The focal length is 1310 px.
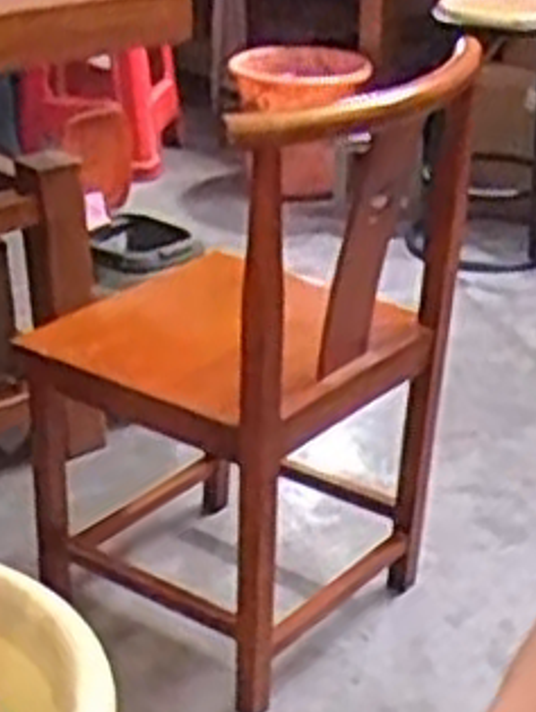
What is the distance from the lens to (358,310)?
1540 millimetres

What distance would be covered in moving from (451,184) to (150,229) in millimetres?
934

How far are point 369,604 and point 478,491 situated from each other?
0.402 m

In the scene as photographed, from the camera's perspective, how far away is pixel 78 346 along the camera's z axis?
65.15 inches

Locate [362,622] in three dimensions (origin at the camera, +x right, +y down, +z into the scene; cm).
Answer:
(13.2, 37.0, 178.2)

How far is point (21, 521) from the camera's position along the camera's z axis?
6.609 feet

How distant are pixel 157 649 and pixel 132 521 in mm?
226

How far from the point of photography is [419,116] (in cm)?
142.3

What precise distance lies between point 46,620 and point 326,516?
165.7 cm

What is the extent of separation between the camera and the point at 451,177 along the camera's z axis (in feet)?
5.109

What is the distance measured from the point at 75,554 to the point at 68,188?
1.927 ft

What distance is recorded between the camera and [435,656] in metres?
1.742

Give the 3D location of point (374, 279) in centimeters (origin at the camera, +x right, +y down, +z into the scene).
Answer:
(12.5, -8.8, 153.9)

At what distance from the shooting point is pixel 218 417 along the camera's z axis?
1.625m

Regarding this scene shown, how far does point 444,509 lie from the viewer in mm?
2093

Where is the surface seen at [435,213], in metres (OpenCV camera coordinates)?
(0.205, -0.172, 1.615)

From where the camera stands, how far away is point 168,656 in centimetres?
175.3
